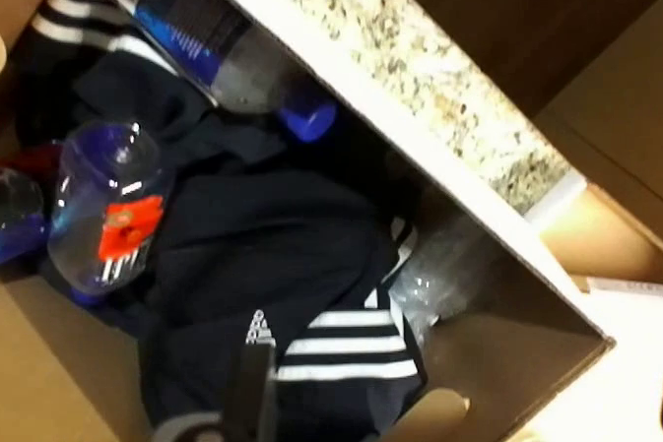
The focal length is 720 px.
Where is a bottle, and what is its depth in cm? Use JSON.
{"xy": [113, 186], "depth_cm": 46.1}
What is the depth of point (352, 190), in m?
0.50
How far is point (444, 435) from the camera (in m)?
0.49
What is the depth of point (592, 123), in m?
1.16
